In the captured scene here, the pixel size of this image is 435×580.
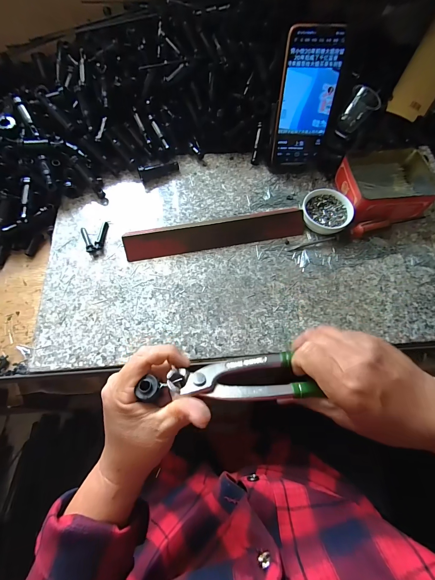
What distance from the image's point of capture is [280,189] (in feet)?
1.51

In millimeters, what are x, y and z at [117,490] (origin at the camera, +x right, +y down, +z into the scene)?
(-82, 163, 227)

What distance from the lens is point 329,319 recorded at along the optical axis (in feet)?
1.20

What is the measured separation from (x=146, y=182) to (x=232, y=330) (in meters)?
0.28

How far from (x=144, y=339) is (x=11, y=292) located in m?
0.22

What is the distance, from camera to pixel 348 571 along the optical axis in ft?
0.63

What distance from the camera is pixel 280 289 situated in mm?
383

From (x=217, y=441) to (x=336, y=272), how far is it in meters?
0.33

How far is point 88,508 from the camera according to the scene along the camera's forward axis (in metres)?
0.23

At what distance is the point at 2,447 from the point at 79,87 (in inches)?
47.47

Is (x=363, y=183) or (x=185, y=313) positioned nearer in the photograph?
(x=185, y=313)

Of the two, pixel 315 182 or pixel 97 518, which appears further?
pixel 315 182

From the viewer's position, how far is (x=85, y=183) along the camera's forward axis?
17.16 inches

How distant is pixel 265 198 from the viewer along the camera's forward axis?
45.0 centimetres

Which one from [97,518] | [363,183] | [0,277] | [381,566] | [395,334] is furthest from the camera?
[363,183]

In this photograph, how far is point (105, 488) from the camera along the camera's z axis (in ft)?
0.75

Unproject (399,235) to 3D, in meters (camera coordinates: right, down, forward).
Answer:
(0.280, -0.084, 0.429)

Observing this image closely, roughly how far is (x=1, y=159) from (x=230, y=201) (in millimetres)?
348

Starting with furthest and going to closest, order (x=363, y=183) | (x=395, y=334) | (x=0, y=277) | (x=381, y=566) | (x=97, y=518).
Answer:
(x=363, y=183) > (x=0, y=277) > (x=395, y=334) > (x=97, y=518) > (x=381, y=566)

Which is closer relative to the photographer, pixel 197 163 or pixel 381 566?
pixel 381 566

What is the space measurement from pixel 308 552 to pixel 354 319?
0.818 feet

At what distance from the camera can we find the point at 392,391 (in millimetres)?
202

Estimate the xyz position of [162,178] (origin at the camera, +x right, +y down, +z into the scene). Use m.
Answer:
(-0.092, -0.186, 0.462)
